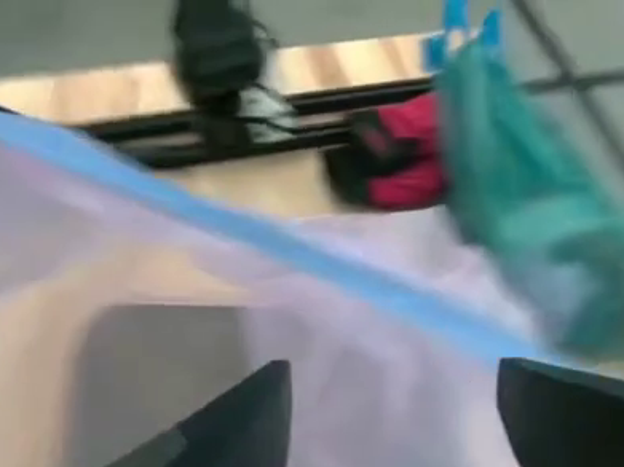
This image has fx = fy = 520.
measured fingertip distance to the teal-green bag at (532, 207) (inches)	16.3
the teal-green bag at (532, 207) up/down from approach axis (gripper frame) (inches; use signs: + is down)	1.6
